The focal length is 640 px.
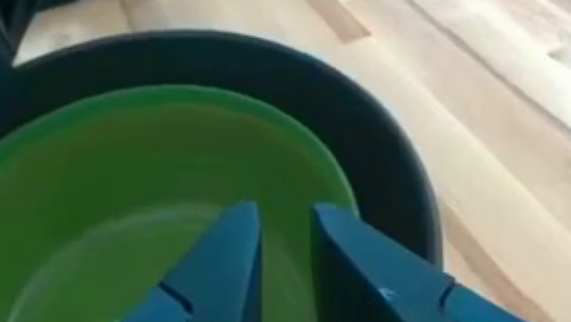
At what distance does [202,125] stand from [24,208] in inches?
2.27

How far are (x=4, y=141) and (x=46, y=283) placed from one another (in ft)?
0.15

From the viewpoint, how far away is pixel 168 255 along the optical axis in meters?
0.20

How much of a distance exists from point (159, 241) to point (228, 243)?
0.12 metres

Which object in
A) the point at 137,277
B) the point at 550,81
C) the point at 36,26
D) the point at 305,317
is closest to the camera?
the point at 305,317

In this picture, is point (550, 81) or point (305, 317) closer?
point (305, 317)

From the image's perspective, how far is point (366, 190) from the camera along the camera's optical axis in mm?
160

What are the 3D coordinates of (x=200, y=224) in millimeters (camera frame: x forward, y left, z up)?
(200, 27, -19)

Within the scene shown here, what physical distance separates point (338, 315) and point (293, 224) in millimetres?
93

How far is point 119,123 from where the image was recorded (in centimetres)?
19.0

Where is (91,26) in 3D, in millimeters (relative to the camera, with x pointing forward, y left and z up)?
(556, 173, 119)

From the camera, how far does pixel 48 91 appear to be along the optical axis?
19.2 cm

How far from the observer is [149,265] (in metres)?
0.19

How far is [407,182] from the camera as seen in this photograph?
0.495ft

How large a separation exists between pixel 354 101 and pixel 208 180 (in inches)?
2.11

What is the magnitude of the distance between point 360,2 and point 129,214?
1.220ft

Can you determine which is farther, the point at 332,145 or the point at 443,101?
the point at 443,101

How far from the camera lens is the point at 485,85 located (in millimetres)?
432

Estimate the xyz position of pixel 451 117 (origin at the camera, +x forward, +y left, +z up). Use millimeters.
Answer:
(414, -104, 28)

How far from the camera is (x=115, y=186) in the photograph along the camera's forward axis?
19.7 centimetres

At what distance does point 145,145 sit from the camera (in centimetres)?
19.3

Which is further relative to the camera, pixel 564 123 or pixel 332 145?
pixel 564 123

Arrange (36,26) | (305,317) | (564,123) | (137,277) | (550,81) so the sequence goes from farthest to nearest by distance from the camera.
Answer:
(36,26) → (550,81) → (564,123) → (137,277) → (305,317)
